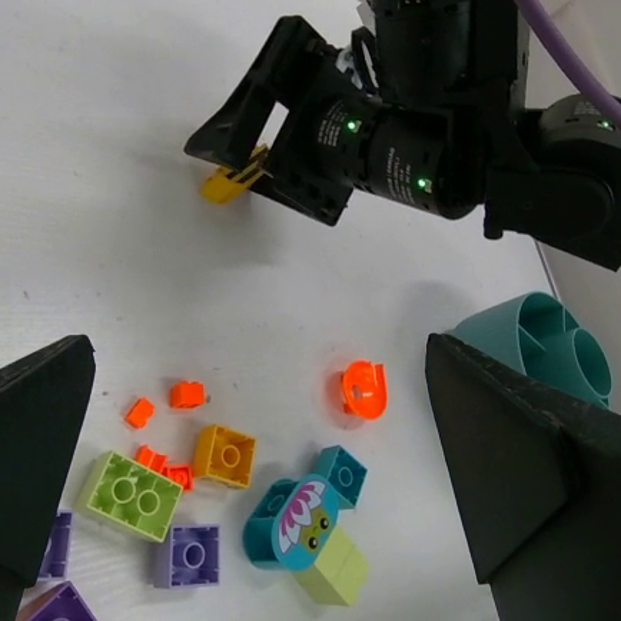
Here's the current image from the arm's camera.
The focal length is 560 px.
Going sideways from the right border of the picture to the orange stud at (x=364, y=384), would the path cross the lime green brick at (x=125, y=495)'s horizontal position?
no
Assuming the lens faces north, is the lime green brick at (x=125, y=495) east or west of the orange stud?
west
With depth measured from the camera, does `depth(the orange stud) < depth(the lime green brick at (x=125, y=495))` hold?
no
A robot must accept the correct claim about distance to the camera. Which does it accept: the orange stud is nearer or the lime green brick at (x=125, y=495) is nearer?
the lime green brick is nearer
